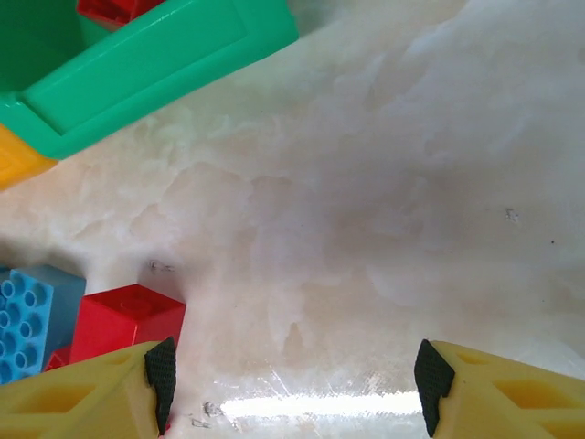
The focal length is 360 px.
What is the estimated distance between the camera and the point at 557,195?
12.0 centimetres

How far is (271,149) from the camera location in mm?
154

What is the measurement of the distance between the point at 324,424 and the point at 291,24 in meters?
0.154

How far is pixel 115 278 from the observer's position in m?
0.185

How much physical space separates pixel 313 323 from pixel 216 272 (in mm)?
50

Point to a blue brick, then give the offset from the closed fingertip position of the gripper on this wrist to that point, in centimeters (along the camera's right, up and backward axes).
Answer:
(32,311), offset (-13.2, -0.9, -8.6)

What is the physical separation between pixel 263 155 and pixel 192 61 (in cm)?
4.6

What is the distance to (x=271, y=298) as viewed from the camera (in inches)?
6.13

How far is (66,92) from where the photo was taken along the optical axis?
0.136m

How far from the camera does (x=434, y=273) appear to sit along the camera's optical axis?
0.438 feet

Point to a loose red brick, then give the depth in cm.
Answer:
[123,320], 14.4 cm

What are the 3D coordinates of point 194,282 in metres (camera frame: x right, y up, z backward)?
(-0.046, -0.028, -0.169)

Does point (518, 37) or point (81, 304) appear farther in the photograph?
point (81, 304)

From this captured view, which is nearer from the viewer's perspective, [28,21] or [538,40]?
[538,40]

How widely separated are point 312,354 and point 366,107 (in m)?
0.103

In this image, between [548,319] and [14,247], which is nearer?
[548,319]

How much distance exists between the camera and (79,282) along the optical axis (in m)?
0.189

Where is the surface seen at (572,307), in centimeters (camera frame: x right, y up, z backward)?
(9.4, -2.8, -11.9)

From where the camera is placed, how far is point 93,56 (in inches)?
5.04
